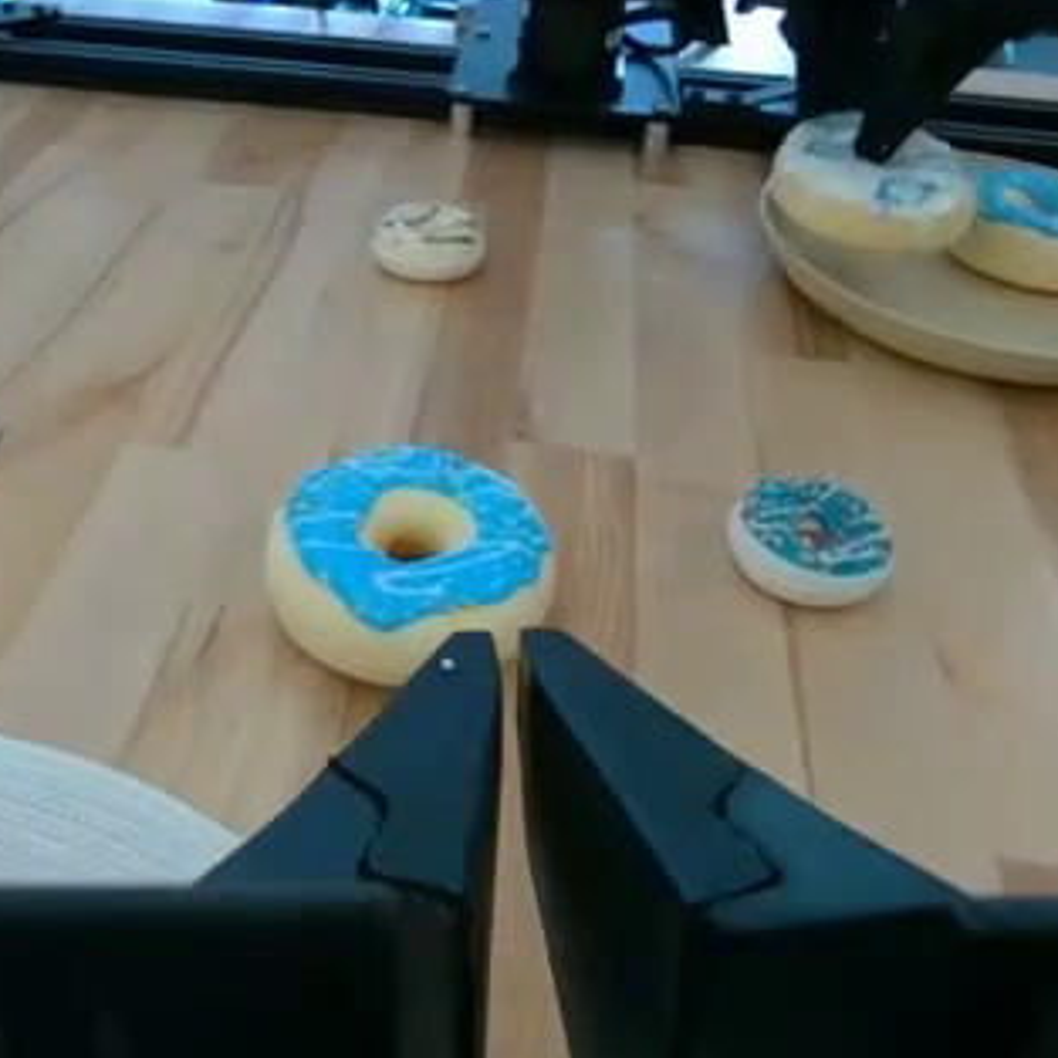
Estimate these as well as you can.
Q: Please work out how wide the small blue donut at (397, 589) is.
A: Approximately 0.069 m
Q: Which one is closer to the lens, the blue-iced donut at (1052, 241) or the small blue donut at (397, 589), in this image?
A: The small blue donut
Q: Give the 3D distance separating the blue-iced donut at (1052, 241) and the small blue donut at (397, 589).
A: Approximately 0.352 m
